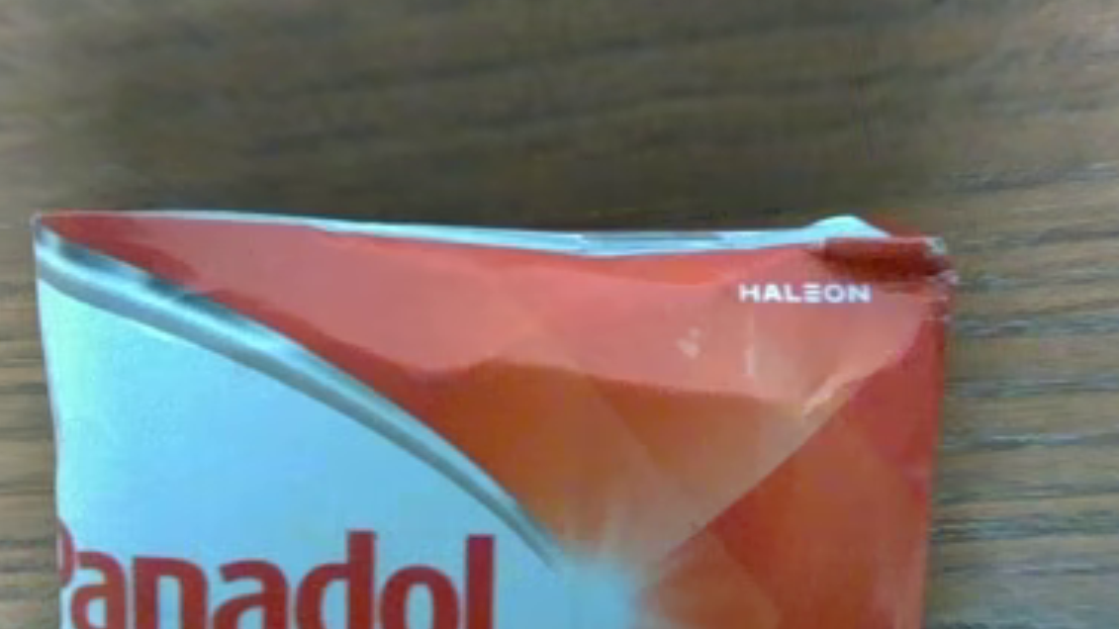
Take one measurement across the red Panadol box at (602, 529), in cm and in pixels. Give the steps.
Real span ≈ 6.3 cm
Opposite edges: (63, 529), (927, 529)
Apparent span = 927 - 63 = 864 px
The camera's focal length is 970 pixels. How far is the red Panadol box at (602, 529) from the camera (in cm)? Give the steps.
Depth = focal length · real span / apparent span = 970 · 6.3 / 864 = 7.1 cm
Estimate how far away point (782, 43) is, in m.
0.103
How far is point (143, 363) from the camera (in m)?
0.067
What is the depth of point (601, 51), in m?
0.106
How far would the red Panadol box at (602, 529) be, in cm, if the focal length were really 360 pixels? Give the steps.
Depth = focal length · real span / apparent span = 360 · 6.3 / 864 = 2.6 cm
